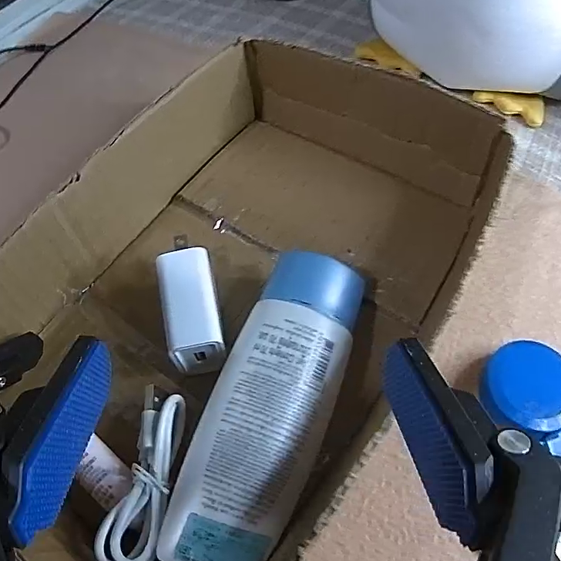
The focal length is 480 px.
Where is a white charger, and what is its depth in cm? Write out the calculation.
Pixel: (189, 307)
Edge pixels: (180, 249), (200, 373)
Size in the image = sqrt((200 - 180)**2 + (373 - 249)**2) = 126 px
Physical size ~ 5.5 cm
Distance = focal length * physical size / size in the image = 480 * 5.5 / 126 = 21.0 cm
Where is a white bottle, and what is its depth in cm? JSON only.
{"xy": [258, 423], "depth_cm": 16.1}
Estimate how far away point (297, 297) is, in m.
0.194
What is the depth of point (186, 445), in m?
0.181
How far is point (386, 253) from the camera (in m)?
0.232
